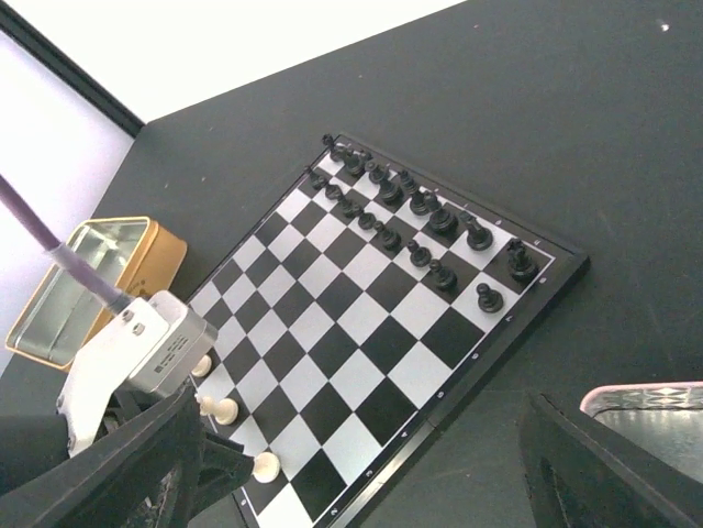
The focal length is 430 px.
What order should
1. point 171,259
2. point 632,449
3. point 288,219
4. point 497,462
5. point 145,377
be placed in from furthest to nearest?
point 171,259 > point 288,219 > point 497,462 > point 145,377 > point 632,449

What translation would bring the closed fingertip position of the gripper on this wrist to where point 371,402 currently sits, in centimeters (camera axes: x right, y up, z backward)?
(1.3, -5.6, -18.6)

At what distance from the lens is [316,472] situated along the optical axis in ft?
0.908

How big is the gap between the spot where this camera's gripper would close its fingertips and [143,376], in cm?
13.1

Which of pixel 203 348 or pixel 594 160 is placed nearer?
pixel 203 348

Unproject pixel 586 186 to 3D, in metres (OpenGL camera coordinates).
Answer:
(0.167, 0.055, -0.297)

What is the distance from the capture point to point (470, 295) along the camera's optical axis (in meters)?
0.284

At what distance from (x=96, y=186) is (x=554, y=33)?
2.552 feet

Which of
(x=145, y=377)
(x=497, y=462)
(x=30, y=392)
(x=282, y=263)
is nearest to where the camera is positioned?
(x=145, y=377)

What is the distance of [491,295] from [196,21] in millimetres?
600

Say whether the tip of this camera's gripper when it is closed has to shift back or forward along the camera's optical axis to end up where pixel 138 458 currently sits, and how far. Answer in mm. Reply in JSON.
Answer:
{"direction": "back", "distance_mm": 27}

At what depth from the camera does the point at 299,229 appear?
1.327 feet

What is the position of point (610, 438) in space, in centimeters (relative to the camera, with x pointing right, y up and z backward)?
(4.1, -2.7, -6.7)

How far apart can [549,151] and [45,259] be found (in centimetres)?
77.5

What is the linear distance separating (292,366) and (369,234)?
12.2 centimetres

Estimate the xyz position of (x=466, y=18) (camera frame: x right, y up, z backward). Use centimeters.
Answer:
(13.1, 27.1, -46.7)

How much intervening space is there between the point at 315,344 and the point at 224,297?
5.02 inches

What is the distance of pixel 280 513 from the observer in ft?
0.903

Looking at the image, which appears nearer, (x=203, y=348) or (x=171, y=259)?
(x=203, y=348)

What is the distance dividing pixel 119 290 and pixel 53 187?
665 millimetres

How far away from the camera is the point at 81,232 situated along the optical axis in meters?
0.574

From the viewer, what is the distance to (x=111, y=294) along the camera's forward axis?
0.216 m

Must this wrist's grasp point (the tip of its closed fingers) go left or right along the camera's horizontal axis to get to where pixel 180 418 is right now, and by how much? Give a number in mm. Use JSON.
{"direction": "left", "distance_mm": 35}

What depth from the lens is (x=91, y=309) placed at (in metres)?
0.560

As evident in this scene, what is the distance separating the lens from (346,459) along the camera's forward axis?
27.1 cm

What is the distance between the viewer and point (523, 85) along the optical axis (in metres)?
0.374

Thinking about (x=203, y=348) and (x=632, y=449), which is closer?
(x=632, y=449)
